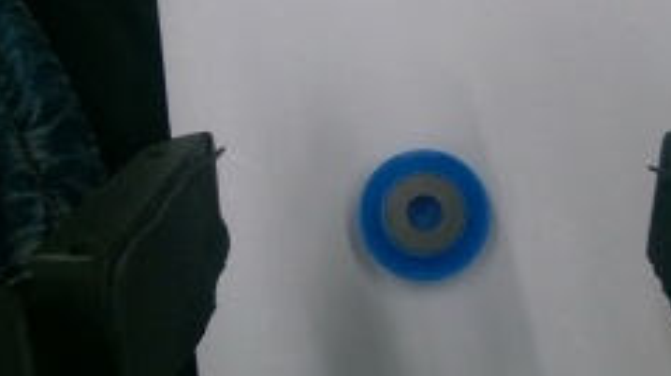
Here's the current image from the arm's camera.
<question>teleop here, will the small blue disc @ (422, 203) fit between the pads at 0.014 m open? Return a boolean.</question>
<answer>False</answer>
